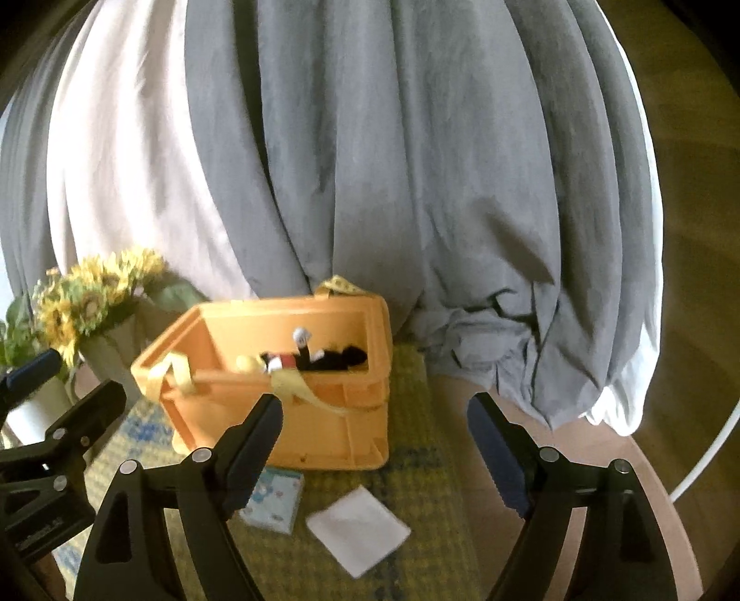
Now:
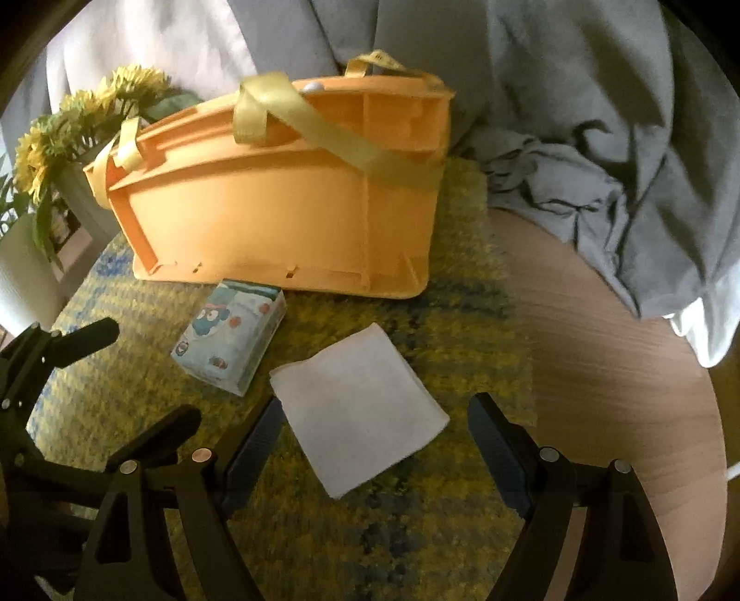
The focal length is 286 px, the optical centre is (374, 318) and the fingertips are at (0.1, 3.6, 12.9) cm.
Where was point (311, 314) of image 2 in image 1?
[320, 483]
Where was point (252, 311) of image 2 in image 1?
[288, 486]
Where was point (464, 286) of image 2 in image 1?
[413, 450]
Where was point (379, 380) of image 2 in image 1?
[369, 516]
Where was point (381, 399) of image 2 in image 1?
[372, 525]
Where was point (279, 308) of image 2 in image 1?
[302, 482]
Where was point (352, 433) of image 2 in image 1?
[360, 545]
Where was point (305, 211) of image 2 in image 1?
[311, 427]
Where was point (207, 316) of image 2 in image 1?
[259, 491]
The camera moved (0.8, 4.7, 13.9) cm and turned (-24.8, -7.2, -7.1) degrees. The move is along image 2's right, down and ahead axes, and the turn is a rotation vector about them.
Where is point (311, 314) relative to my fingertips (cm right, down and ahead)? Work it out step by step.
In image 1: (320, 483)
Lens distortion: too large to triangulate
Estimated depth ≈ 19.8 cm
Right of the camera = (x - centre x) * depth / focal length = (311 - 374) * 19.8 / 286 = -4.4 cm
Down from the camera = (y - centre y) * depth / focal length = (314 - 318) * 19.8 / 286 = -0.3 cm
Offset = (right, down, depth) - fingertips = (-4.4, -0.3, 19.8) - (0.1, 3.6, 12.9) = (-4.5, -3.9, 6.9) cm
Is that point where the fingertips would close? no
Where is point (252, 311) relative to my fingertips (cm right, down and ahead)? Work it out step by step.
In image 1: (288, 486)
Lens distortion: too large to triangulate
Estimated depth ≈ 16.4 cm
Right of the camera ≈ -7.4 cm
Down from the camera ≈ -0.4 cm
Offset = (right, down, depth) - fingertips = (-7.4, -0.4, 16.4) - (0.1, 3.6, 12.9) = (-7.5, -4.0, 3.5) cm
Is that point where the fingertips would close? no
